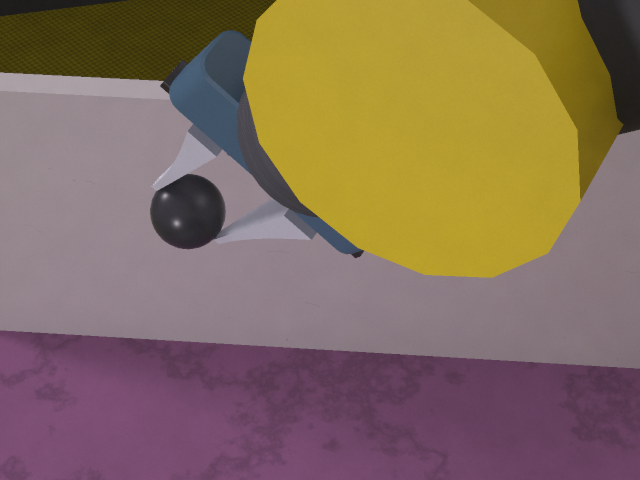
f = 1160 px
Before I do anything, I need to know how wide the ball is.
39 mm
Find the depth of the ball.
595 mm
